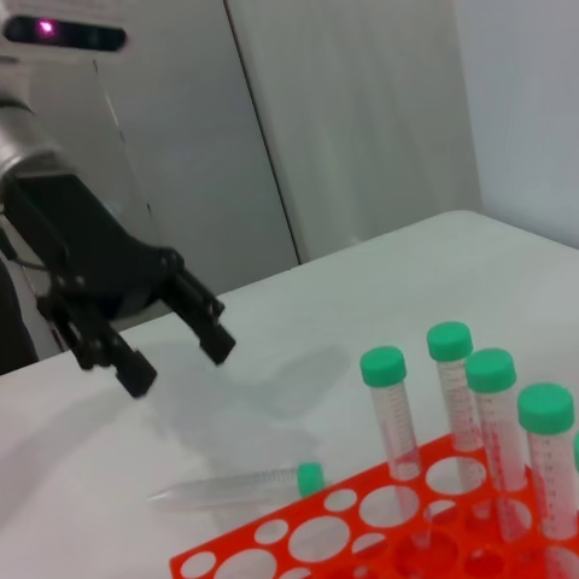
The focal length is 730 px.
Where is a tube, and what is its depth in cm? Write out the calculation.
Position in the image: (233, 489)
Opposite edges: (154, 504), (323, 478)
Apparent size = √((323 − 154)² + (504 − 478)²) = 171 px
True size ≈ 11.6 cm
Distance from the camera = focal length × true size ÷ apparent size = 730 × 11.6 ÷ 171 = 49.5 cm
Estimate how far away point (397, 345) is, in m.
0.603
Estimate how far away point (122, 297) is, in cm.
39.8
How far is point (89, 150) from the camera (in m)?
1.785
